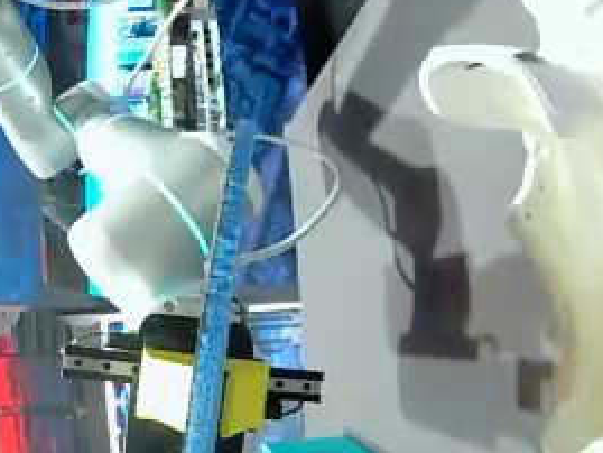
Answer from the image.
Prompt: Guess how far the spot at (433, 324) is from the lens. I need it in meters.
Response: The spot at (433, 324) sits about 0.49 meters away.

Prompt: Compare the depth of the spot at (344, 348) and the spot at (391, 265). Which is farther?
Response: The spot at (344, 348), I'd say.

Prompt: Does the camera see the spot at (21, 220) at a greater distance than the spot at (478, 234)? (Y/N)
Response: Y.

